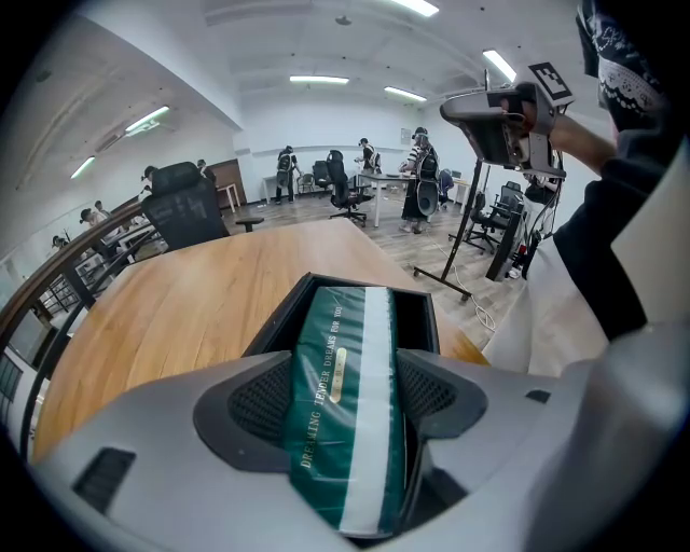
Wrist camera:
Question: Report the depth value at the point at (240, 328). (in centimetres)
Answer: 22.4 centimetres.

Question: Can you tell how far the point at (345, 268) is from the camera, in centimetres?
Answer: 34.8 centimetres.

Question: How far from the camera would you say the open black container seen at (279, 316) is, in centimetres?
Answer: 13.2 centimetres.

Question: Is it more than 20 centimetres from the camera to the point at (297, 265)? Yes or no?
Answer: Yes.

